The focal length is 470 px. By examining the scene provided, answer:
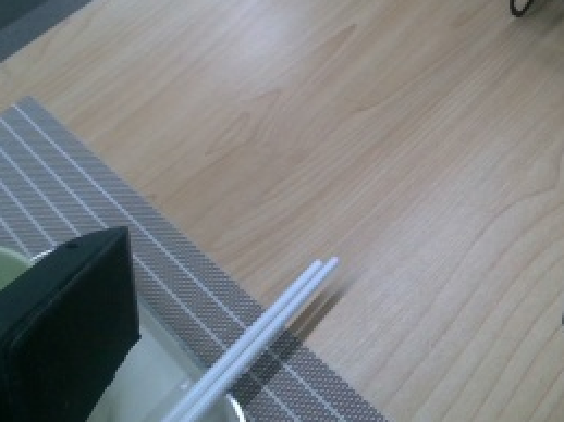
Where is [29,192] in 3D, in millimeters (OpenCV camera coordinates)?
(-148, -11, 282)

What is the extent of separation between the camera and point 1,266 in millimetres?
183

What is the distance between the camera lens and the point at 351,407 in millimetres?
193

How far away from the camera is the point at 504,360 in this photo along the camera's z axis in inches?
7.60

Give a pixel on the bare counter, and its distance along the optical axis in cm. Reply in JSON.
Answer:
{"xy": [406, 118], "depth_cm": 26.6}

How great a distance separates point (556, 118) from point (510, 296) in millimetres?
110

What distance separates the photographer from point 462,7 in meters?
0.305

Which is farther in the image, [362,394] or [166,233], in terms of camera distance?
[166,233]

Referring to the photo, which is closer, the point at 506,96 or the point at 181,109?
the point at 506,96

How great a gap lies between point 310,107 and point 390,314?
5.24 inches

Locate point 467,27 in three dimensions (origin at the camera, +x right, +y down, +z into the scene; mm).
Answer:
(117, -117, 295)

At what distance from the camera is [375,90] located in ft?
0.919

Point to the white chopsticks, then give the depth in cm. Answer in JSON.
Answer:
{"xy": [258, 342], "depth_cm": 19.4}

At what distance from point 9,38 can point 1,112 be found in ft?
4.260

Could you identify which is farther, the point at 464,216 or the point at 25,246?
the point at 25,246

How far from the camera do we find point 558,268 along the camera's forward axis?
208 mm

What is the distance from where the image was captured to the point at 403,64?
0.287 meters

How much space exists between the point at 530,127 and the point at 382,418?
0.171 m

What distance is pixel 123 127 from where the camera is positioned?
0.976 feet
